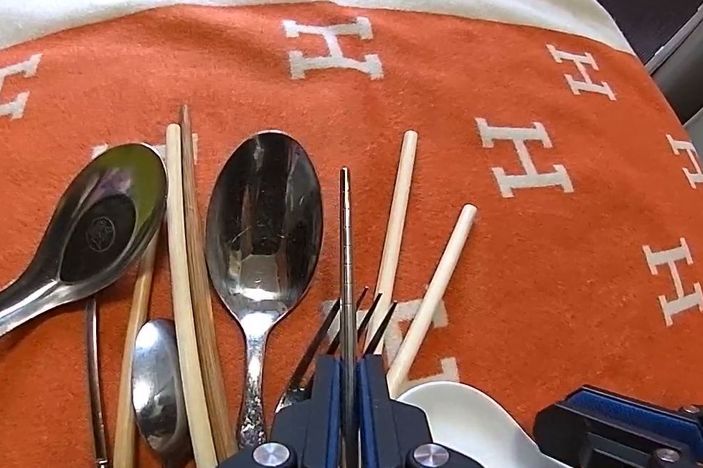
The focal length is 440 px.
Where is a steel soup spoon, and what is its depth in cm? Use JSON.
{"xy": [83, 239], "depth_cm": 13.3}
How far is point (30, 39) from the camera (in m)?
0.174
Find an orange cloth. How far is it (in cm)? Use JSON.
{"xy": [522, 274], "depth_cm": 17.2}
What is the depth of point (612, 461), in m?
0.099
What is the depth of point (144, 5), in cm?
19.2
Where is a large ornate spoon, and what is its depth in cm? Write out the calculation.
Position in the image: (264, 218)
Endpoints: (211, 284), (305, 292)
Apparent size = √((305 − 211)² + (292 − 284)²) = 94 px
Real size ≈ 3.1 cm
Distance = focal length × real size ÷ apparent size = 440 × 3.1 ÷ 94 = 14.5 cm
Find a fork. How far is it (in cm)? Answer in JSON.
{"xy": [321, 338], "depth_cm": 14.6}
